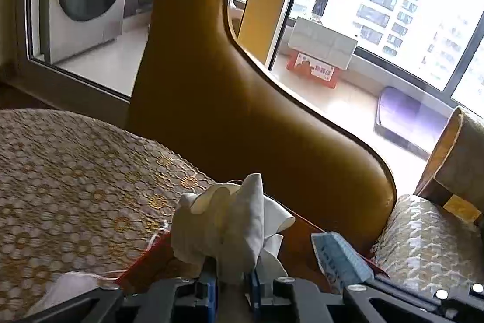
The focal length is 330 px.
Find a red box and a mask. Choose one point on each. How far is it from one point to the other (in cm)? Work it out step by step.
Red box: at (144, 260), depth ≈ 21.8 cm
Mask: at (341, 255), depth ≈ 16.7 cm
Offset across the image ≈ 12.1 cm
Depth offset = 21.8 - 16.7 = 5.1 cm
Total distance = √(offset across the image² + depth offset²) = √(12.1² + 5.1²) = 13.1 cm
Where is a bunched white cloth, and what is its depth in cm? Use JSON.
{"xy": [232, 222], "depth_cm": 11.6}
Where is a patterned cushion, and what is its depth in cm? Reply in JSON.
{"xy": [429, 244], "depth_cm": 45.9}
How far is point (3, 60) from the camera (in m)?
1.135
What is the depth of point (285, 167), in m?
0.605
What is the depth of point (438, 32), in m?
1.680
